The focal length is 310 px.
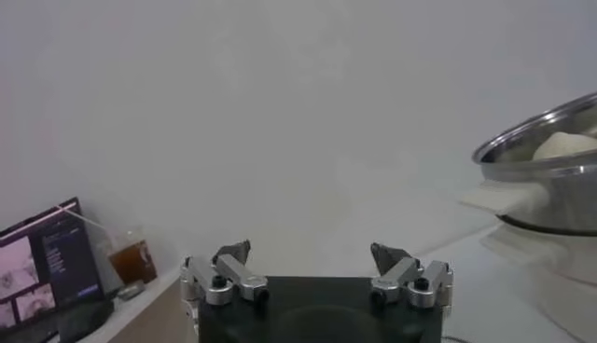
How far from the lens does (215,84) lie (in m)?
0.680

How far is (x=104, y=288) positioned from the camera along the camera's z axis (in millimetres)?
720

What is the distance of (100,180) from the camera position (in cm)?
72.5

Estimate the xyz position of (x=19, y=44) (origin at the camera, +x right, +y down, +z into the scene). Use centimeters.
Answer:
(-65.1, -29.8, 70.6)

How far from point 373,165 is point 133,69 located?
0.581m

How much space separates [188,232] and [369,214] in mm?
422

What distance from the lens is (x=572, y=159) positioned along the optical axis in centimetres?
25.4

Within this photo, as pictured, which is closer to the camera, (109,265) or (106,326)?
(106,326)

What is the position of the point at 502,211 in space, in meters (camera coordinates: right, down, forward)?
(0.193, 0.036, 0.290)

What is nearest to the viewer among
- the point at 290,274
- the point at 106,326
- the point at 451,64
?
the point at 106,326

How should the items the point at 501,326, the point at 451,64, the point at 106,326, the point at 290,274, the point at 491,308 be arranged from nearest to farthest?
1. the point at 501,326
2. the point at 491,308
3. the point at 106,326
4. the point at 451,64
5. the point at 290,274

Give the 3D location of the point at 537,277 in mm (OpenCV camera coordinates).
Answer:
(286, 126, 365)

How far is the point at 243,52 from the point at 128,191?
1.383 ft

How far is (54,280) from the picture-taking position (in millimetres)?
721

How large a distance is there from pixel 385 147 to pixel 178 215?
0.499 metres

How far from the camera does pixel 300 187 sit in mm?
690

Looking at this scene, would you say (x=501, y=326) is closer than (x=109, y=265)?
Yes

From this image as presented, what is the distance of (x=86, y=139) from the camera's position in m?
0.718

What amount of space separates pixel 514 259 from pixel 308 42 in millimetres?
540

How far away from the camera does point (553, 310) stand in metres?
0.361

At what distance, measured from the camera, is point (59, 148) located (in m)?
0.725

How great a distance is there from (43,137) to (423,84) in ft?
2.899
